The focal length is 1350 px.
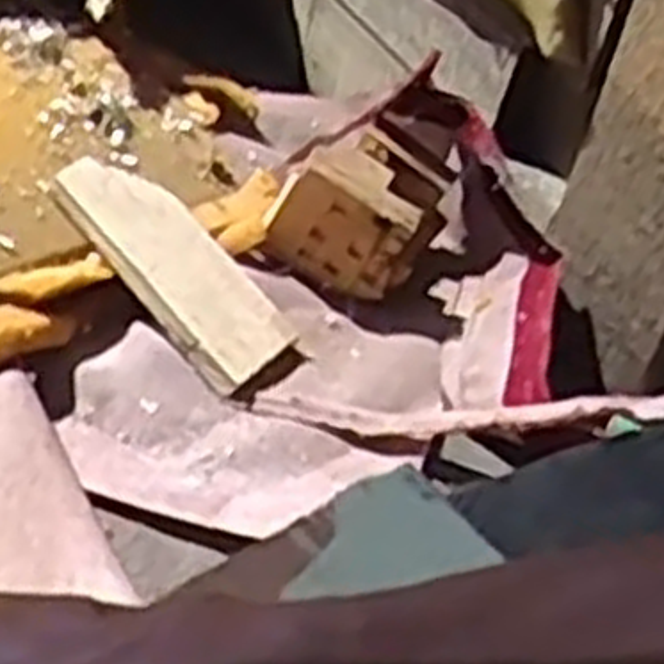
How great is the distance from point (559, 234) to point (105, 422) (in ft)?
0.999

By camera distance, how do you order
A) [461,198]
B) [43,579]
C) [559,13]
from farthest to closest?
[461,198] > [559,13] > [43,579]

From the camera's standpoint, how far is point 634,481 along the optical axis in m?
0.708

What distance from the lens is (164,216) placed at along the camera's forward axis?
85.1 cm

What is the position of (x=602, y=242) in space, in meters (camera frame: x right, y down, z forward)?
(0.163, -0.055, 0.839)

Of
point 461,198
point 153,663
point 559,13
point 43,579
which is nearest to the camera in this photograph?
point 153,663

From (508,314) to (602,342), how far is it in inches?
2.32

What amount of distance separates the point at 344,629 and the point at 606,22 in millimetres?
539

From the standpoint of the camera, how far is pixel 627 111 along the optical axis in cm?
80.0

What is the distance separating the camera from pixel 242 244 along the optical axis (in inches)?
35.06

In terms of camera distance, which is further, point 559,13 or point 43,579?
point 559,13

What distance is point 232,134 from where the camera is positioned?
955 millimetres

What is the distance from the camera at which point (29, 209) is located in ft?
2.742

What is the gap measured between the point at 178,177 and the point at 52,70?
4.66 inches

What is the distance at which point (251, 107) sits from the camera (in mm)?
1006

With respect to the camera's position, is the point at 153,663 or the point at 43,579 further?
the point at 43,579

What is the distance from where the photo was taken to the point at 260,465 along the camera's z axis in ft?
2.633

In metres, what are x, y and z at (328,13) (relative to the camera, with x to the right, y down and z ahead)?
(-0.002, -0.241, 1.009)

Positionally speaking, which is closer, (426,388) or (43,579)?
(43,579)

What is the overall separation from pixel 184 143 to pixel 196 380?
0.184 metres

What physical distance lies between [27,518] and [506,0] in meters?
0.421

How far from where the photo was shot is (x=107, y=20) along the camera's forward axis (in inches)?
37.43

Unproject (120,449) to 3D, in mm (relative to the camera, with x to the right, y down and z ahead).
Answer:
(-124, 69, 797)
